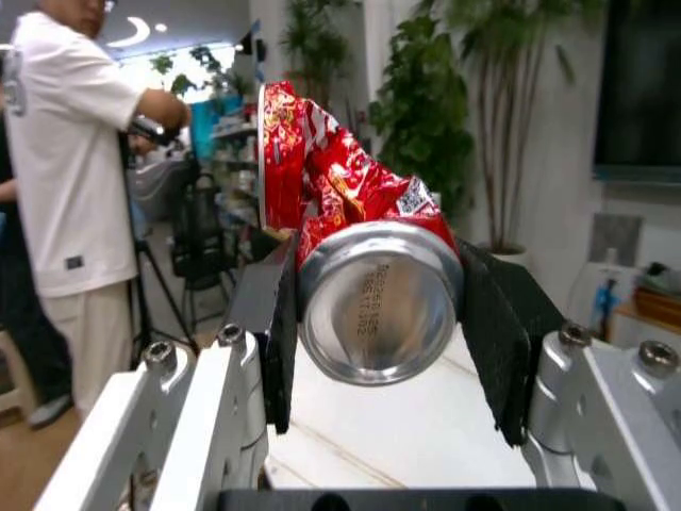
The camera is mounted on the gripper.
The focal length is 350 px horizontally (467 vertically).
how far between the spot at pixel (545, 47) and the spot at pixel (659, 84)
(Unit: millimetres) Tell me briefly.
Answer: 743 mm or so.
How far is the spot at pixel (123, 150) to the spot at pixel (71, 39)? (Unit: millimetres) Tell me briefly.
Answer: About 294 mm.
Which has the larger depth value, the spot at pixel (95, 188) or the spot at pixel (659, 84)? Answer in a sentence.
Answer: The spot at pixel (659, 84) is further away.
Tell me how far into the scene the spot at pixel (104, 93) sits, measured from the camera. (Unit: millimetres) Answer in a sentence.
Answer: The spot at pixel (104, 93) sits about 1039 mm away.
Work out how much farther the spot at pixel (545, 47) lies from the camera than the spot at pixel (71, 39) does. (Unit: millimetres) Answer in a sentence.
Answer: It's 1334 mm farther away.
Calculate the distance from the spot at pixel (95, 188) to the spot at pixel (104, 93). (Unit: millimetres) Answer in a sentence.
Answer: That's roughly 241 mm.
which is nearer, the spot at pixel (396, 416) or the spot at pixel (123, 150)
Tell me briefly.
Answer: The spot at pixel (396, 416).
